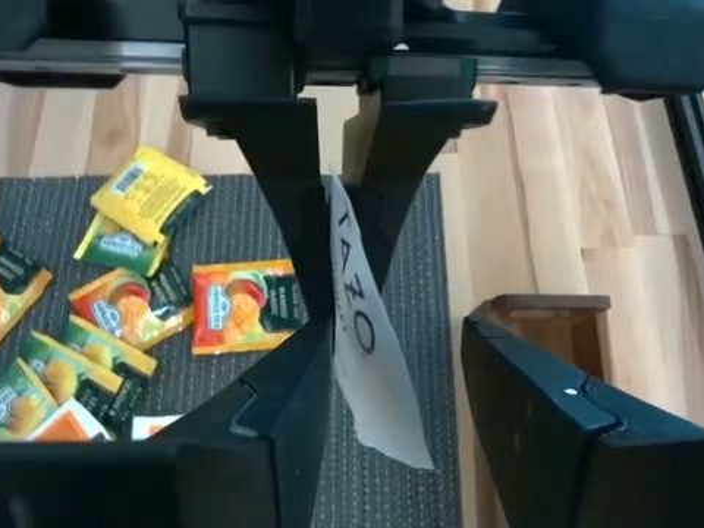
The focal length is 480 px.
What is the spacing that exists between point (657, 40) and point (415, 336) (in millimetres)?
262

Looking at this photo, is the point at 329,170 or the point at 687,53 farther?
the point at 329,170

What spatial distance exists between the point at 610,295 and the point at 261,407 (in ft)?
1.17

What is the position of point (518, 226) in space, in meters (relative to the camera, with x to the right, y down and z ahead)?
(0.131, -0.029, 0.374)

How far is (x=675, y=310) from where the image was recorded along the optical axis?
1.157ft

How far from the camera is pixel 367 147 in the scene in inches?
4.73

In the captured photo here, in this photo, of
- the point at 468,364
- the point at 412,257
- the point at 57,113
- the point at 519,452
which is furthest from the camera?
the point at 57,113

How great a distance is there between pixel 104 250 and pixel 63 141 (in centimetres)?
11.2

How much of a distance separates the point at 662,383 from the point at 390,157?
1.060ft

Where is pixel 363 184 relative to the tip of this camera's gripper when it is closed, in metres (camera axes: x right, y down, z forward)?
(-0.009, -0.039, 0.015)

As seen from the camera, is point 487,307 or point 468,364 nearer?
point 468,364

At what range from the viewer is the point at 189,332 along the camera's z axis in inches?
13.71

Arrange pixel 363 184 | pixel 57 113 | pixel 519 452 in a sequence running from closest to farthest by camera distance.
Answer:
pixel 519 452, pixel 363 184, pixel 57 113

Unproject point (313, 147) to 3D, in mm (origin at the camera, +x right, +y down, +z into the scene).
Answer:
(-9, -28, 115)

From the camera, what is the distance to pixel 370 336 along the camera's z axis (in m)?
0.11

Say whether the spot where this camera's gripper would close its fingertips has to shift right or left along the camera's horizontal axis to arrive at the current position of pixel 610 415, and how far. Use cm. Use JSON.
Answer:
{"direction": "right", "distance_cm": 2.2}

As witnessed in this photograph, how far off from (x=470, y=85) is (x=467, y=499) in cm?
28.4

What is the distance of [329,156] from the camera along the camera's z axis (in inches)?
15.48

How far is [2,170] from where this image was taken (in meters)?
0.39

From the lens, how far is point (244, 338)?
344 millimetres

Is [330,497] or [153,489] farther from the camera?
[330,497]

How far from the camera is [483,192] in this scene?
0.38 meters

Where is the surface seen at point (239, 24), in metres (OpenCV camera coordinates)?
(-0.025, -0.053, 0.105)

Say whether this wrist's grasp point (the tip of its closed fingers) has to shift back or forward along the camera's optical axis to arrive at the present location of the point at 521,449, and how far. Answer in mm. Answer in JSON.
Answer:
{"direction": "back", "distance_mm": 31}

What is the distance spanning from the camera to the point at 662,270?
0.36 m

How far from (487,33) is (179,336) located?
0.983 feet

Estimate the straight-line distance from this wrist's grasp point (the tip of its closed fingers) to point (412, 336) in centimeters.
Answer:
24.3
